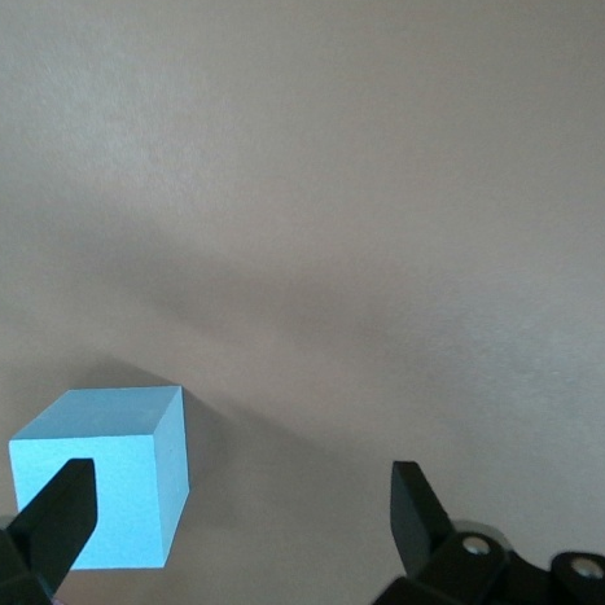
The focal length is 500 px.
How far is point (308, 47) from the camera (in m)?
0.235
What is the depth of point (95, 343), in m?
0.257
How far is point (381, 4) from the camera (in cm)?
23.2
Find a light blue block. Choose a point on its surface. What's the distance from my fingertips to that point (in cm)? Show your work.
Where the fingertips would meet: at (243, 489), depth ≈ 16.4 cm
Light blue block: at (125, 429), depth ≈ 20.9 cm
Ahead = object depth - fingertip depth = 20.9 - 16.4 = 4.5 cm
Right of the fingertips ≈ -5.2 cm
Down from the fingertips ≈ -0.8 cm
Straight-line distance = sqrt(ahead^2 + right^2 + down^2) = sqrt(4.5^2 + (-5.2)^2 + (-0.8)^2) = 6.9 cm
